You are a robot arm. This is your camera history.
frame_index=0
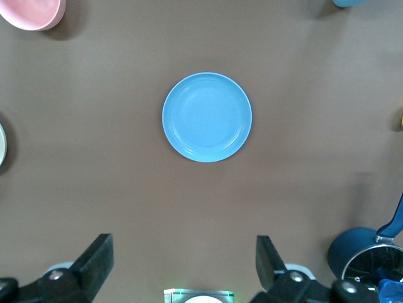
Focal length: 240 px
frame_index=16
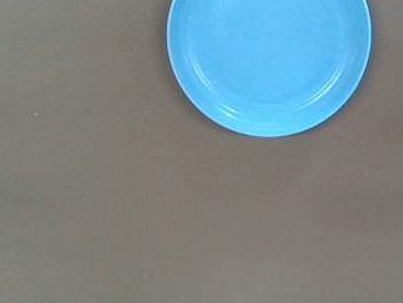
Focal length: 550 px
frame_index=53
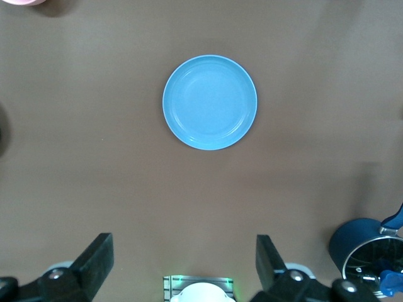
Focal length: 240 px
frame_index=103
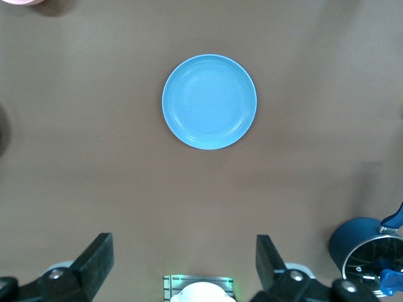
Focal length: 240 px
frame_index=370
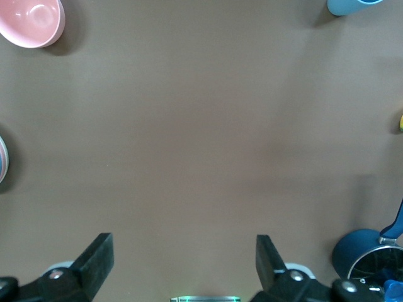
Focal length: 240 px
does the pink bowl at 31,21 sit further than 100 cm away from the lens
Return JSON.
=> {"estimate": false}
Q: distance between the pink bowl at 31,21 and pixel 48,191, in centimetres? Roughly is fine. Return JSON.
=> {"estimate_cm": 39}
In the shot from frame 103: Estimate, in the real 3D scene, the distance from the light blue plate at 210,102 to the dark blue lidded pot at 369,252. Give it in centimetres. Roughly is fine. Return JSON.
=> {"estimate_cm": 50}
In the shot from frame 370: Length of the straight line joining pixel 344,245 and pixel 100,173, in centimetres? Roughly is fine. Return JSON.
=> {"estimate_cm": 63}
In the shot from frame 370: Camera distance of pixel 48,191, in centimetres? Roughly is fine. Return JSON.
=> {"estimate_cm": 61}
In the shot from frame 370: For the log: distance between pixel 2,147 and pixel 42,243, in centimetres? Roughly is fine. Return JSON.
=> {"estimate_cm": 27}
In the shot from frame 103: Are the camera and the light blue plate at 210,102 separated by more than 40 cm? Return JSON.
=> {"estimate": true}
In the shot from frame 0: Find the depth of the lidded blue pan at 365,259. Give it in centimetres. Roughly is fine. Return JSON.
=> {"estimate_cm": 56}
